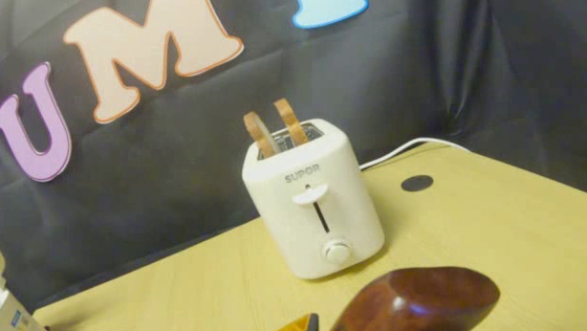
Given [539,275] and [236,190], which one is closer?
[539,275]

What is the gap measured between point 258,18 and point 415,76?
1.215ft

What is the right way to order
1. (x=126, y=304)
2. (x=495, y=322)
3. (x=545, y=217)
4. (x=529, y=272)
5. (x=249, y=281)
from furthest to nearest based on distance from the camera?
1. (x=126, y=304)
2. (x=249, y=281)
3. (x=545, y=217)
4. (x=529, y=272)
5. (x=495, y=322)

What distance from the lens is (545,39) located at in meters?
0.482

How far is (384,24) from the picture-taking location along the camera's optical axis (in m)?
0.581

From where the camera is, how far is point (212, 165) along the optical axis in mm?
655

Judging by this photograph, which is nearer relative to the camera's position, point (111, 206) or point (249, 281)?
point (249, 281)

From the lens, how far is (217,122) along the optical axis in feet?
2.085

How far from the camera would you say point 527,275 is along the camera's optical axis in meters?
0.202

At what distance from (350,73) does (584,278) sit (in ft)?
1.898

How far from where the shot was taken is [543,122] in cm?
58.5

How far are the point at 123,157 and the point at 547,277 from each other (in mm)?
764

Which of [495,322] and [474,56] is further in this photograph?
[474,56]

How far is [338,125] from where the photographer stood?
63.3cm

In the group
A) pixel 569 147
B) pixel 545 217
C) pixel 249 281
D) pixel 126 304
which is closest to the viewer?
pixel 545 217

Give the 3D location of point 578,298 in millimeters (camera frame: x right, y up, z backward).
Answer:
(235, -122, -145)

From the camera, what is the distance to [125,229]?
2.132ft

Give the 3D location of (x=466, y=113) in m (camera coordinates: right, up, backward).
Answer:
(0.404, 0.152, -0.635)

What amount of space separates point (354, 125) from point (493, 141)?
37.4 centimetres

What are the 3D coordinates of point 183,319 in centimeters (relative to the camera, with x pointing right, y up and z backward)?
(-16.1, -22.9, -34.7)

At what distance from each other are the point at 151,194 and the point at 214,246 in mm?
237

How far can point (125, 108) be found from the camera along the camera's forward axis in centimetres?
59.2

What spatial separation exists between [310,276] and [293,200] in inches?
4.36
